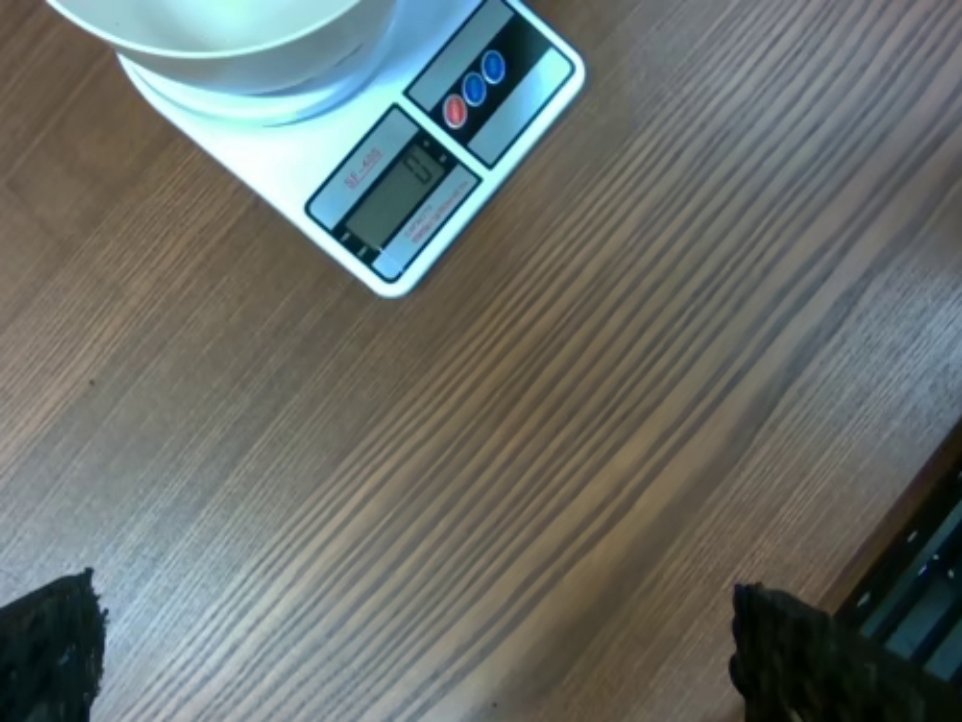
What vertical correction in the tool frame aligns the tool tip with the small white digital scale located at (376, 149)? 2.8 cm up
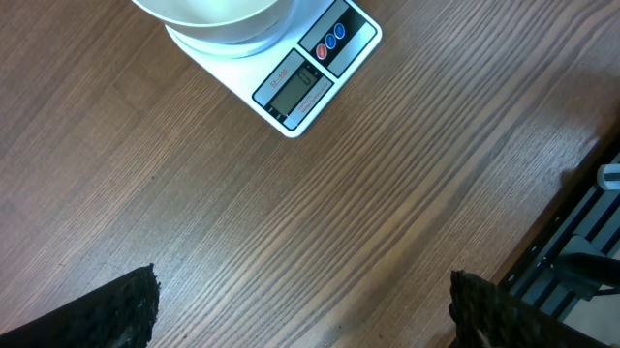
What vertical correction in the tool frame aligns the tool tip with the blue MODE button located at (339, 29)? 6.5 cm up
